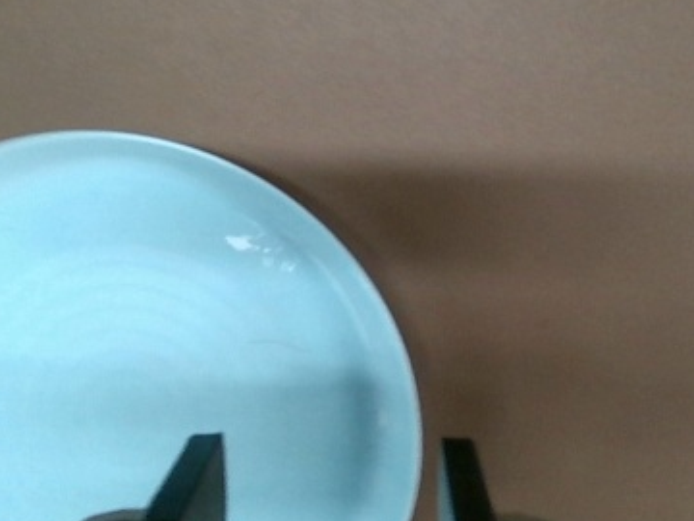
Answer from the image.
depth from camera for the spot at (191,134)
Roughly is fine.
23 cm
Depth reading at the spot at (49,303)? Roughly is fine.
24 cm
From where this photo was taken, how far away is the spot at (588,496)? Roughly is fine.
25 cm
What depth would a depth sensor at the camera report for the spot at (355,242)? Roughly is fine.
23 cm
